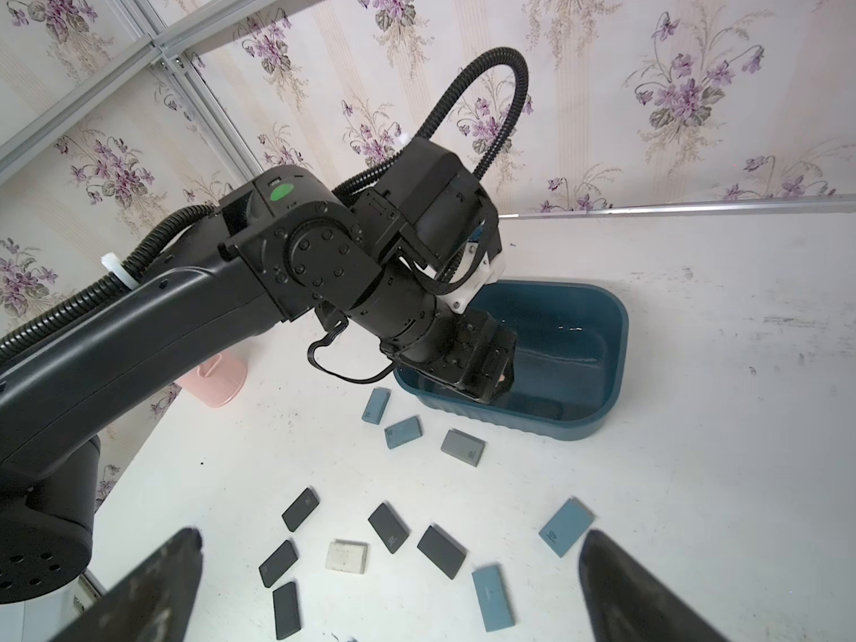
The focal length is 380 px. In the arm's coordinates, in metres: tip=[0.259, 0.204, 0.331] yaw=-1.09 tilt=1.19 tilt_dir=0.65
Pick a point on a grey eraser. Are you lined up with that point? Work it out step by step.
Grey eraser: pixel (459, 446)
Where the gripper would land if it went straight down: (533, 639)
Error right in the image: about -0.040 m
Error up in the image: about 0.166 m
Image right, in the arm's axes = (cos(yaw), sin(yaw)) = (cos(-1.09), sin(-1.09)) = (0.462, -0.887)
Image up, in the arm's axes = (-sin(yaw), cos(yaw)) = (0.887, 0.462)
Move = error right * image right + error up * image up = -0.040 * (0.462, -0.887) + 0.166 * (0.887, 0.462) = (0.129, 0.112) m
Goal = tip + move = (0.259, 0.204) + (0.129, 0.112) = (0.388, 0.316) m
Distance to move = sqrt(0.129^2 + 0.112^2) = 0.171 m
Lined up (within 0.02 m)? 0.171 >= 0.02, so no
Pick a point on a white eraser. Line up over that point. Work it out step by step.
White eraser: pixel (347, 556)
Where the gripper would land if it went straight down: (533, 639)
Error right in the image: about -0.179 m
Error up in the image: about 0.071 m
Image right, in the arm's axes = (cos(yaw), sin(yaw)) = (cos(-1.09), sin(-1.09)) = (0.462, -0.887)
Image up, in the arm's axes = (-sin(yaw), cos(yaw)) = (0.887, 0.462)
Move = error right * image right + error up * image up = -0.179 * (0.462, -0.887) + 0.071 * (0.887, 0.462) = (-0.020, 0.192) m
Goal = tip + move = (0.259, 0.204) + (-0.020, 0.192) = (0.239, 0.396) m
Distance to move = sqrt((-0.020)^2 + 0.192^2) = 0.193 m
Already lined up (within 0.02 m)? 0.193 >= 0.02, so no
